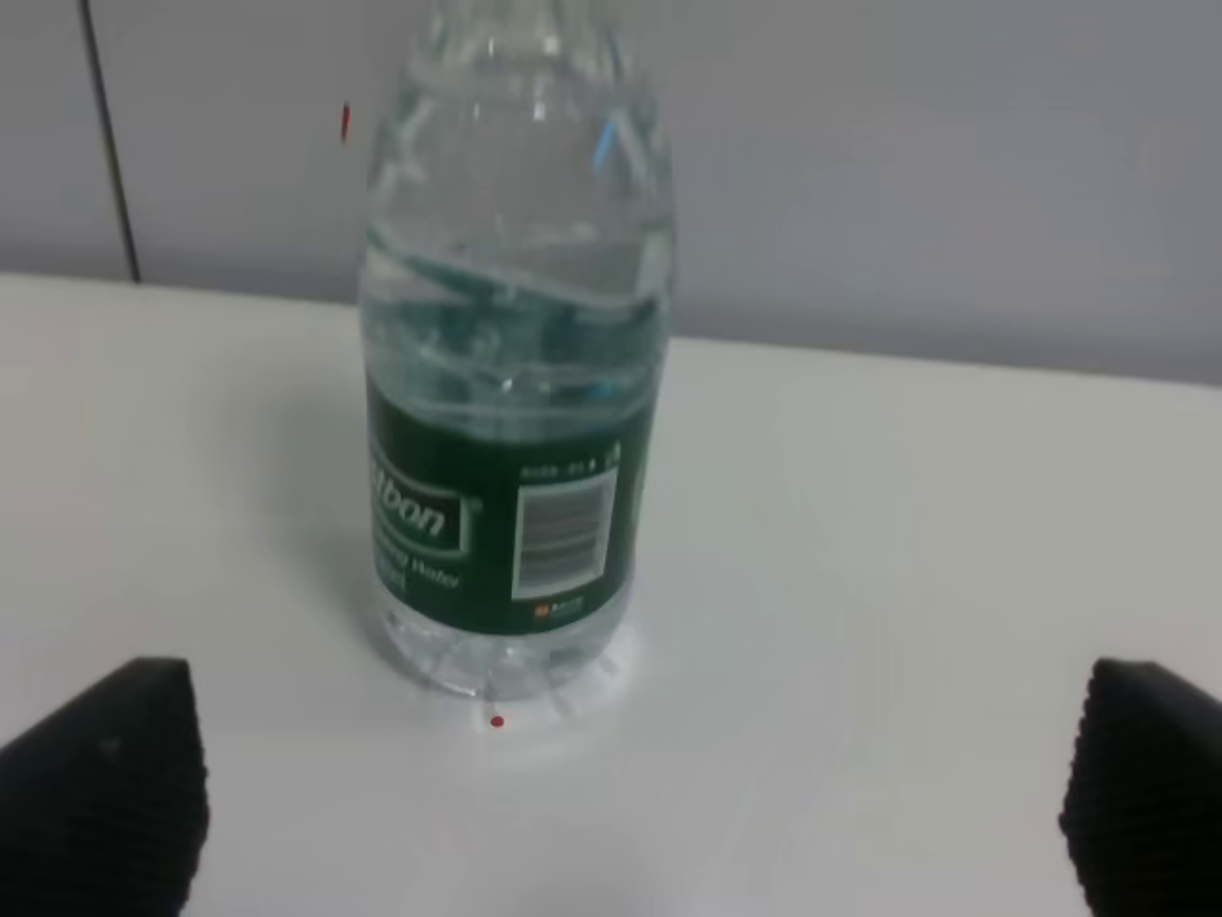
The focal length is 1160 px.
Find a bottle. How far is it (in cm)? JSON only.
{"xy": [520, 268], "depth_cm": 19.3}
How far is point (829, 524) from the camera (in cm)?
32.9
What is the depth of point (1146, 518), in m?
0.35
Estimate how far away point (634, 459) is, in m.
0.23
